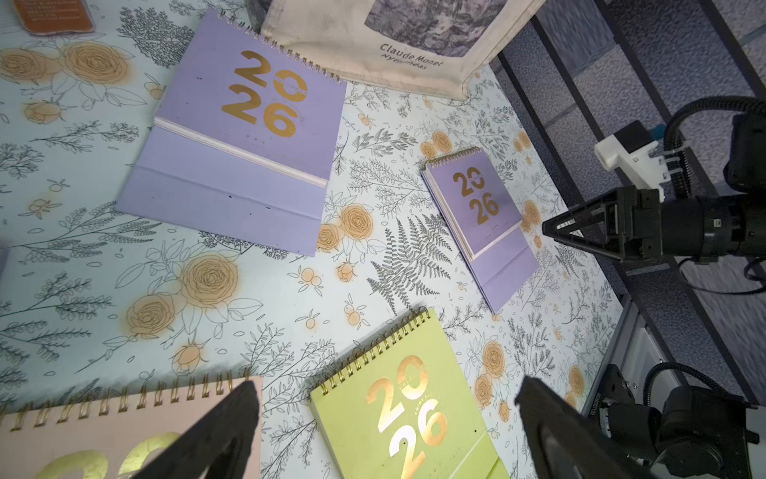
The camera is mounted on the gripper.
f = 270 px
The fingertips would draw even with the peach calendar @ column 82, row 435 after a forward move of 0.029 m.
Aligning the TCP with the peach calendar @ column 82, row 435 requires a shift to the left.
